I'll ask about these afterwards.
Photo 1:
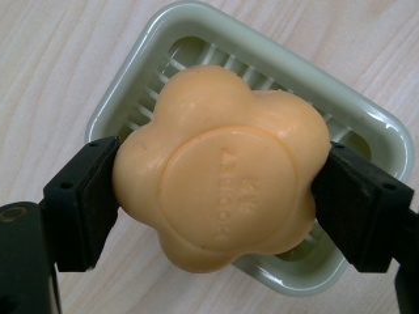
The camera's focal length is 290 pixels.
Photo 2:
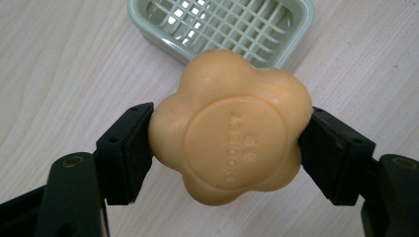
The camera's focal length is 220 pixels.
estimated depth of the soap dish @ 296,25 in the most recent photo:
15.1cm
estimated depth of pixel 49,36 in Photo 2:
19.2cm
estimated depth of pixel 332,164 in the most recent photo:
7.5cm
